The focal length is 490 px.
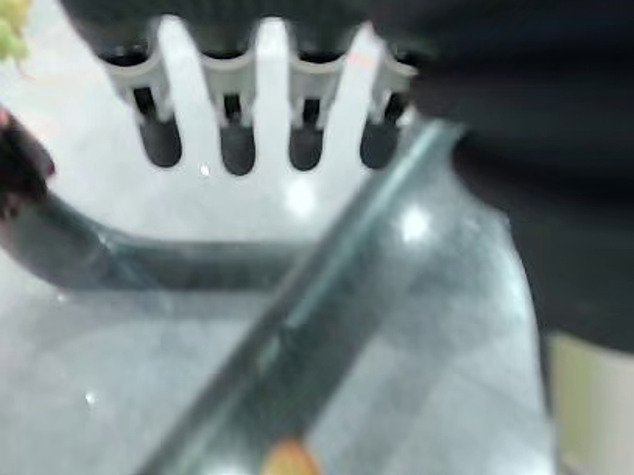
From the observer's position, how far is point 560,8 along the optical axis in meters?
0.048

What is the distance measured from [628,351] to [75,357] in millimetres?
270

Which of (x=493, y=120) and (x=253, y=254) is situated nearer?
(x=493, y=120)

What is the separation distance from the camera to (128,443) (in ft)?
0.732

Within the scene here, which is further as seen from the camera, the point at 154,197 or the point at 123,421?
the point at 154,197

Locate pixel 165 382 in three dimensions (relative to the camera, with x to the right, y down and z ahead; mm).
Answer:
(-79, 76, 242)

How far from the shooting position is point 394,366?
0.228 m

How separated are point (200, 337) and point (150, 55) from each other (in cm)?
18.4

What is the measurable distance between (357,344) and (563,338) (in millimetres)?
171

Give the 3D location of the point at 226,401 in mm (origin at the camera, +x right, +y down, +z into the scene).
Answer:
(-42, 76, 215)

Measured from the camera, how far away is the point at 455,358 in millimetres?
227

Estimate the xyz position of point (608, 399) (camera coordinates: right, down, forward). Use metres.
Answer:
(0.039, 0.022, 0.068)

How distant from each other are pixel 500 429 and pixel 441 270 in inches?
3.27

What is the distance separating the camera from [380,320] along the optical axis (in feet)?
0.795

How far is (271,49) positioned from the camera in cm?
44.3

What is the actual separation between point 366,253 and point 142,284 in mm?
138

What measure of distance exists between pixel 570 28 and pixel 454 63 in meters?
0.013

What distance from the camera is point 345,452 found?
0.203 m

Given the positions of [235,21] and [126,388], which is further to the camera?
[126,388]

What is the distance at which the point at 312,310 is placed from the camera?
9.65 inches

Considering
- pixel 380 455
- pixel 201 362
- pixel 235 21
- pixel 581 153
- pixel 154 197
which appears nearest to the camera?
pixel 581 153

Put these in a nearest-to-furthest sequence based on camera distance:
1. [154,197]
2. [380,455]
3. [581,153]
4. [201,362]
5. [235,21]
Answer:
[581,153] → [235,21] → [380,455] → [201,362] → [154,197]

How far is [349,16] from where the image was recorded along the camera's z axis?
8.6cm
